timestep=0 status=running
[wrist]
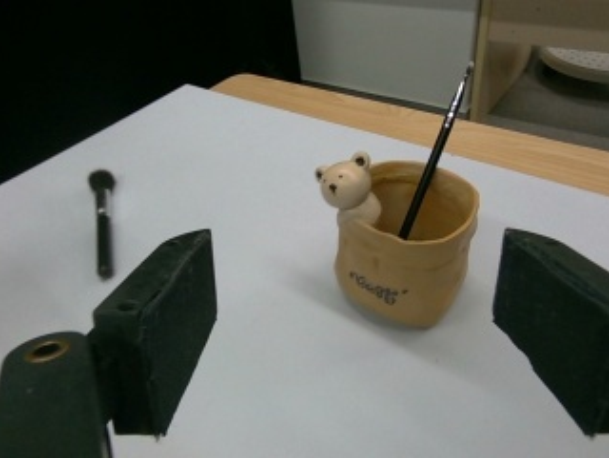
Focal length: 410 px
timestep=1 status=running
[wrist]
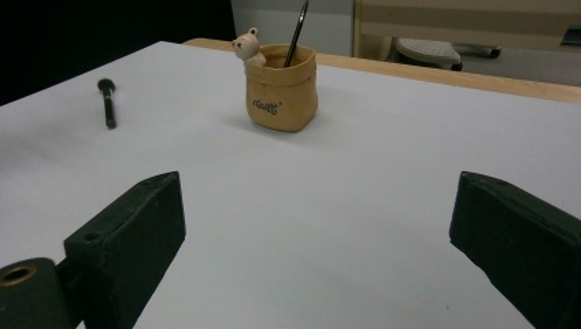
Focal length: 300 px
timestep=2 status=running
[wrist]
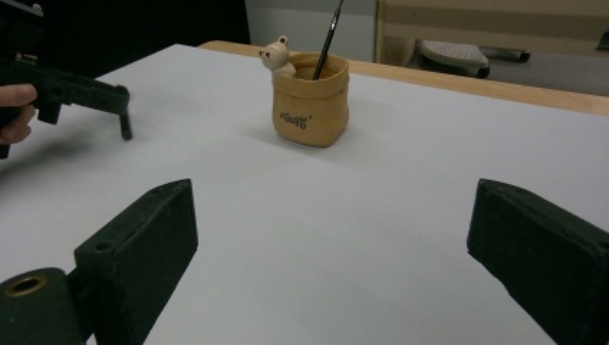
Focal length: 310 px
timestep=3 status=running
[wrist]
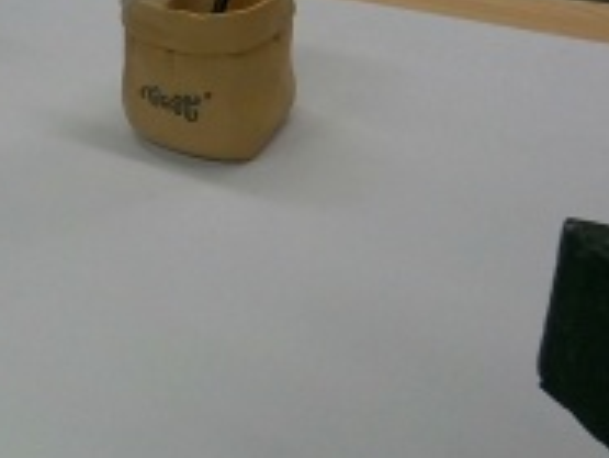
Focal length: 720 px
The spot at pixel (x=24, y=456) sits twenty-two centimetres from the camera.
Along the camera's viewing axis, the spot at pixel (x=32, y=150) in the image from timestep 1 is thirty-six centimetres out.
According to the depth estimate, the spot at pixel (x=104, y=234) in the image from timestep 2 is six centimetres from the camera.
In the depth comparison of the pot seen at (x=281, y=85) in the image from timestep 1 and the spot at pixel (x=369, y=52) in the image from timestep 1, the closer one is the pot seen at (x=281, y=85) in the image from timestep 1.
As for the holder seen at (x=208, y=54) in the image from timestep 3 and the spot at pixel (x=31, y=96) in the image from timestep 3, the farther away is the spot at pixel (x=31, y=96) in the image from timestep 3.
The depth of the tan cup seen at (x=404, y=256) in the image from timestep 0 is twenty-one centimetres.
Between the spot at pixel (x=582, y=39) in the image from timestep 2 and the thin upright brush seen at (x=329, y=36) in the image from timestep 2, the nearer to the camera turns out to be the thin upright brush seen at (x=329, y=36) in the image from timestep 2.
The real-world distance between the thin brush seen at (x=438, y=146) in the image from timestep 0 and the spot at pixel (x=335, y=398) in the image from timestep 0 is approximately fifteen centimetres.
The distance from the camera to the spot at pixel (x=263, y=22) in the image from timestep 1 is one hundred sixty-five centimetres.
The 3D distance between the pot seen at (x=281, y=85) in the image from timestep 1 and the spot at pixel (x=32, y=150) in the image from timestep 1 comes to thirty-two centimetres.
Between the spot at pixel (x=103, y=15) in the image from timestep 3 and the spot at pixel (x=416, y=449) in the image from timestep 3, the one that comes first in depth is the spot at pixel (x=416, y=449) in the image from timestep 3.
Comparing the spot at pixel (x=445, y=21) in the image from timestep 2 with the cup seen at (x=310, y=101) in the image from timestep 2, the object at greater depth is the spot at pixel (x=445, y=21) in the image from timestep 2.
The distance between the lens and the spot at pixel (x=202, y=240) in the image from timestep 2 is twenty-five centimetres.
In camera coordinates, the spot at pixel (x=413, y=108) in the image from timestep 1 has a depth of thirty-five centimetres.
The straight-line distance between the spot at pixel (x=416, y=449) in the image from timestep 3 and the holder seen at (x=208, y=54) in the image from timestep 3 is seventeen centimetres.
